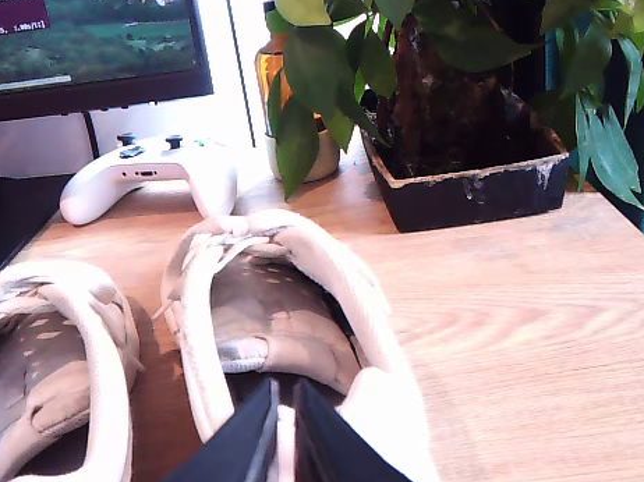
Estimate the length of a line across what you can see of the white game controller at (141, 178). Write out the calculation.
Real span ≈ 14.9 cm
Endpoints: (68, 183), (236, 172)
Span in pixels = sqrt((236 - 68)^2 + (183 - 172)^2) = 168 px
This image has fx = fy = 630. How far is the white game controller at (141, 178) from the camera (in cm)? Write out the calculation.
Depth = focal length * real span / span in pixels = 630 * 14.9 / 168 = 55.9 cm
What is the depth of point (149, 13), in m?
0.420
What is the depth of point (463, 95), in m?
0.484
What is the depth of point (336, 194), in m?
0.527
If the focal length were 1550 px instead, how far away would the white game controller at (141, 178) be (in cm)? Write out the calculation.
Depth = focal length * real span / span in pixels = 1550 * 14.9 / 168 = 137.5 cm
